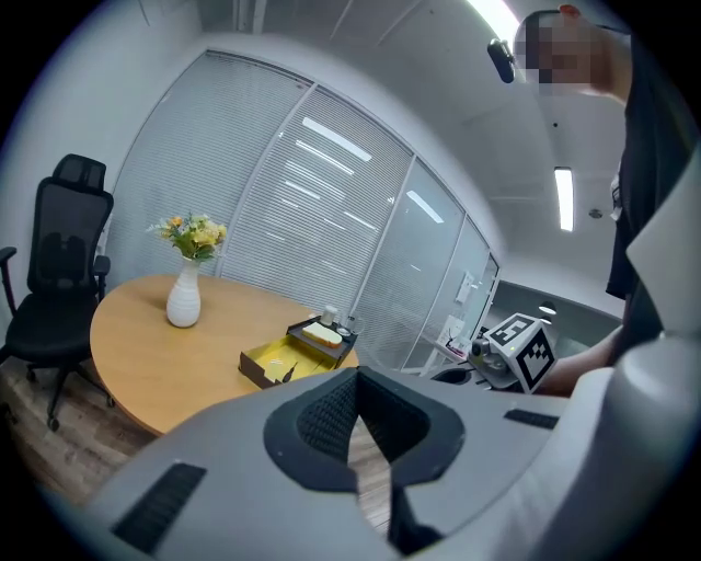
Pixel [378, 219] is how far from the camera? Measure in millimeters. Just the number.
1382
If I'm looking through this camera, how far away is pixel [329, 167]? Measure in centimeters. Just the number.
110.4
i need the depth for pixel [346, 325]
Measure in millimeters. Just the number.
674
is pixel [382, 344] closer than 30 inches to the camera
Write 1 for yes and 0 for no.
0
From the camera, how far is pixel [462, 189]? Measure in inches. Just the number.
71.2
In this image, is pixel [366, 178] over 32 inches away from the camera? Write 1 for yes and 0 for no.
1
